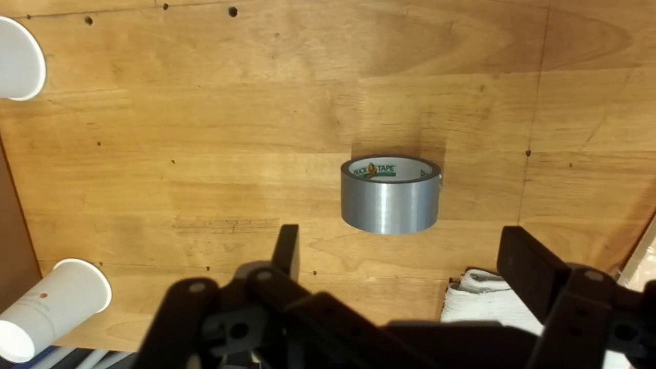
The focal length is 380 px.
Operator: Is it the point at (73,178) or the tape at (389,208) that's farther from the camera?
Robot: The point at (73,178).
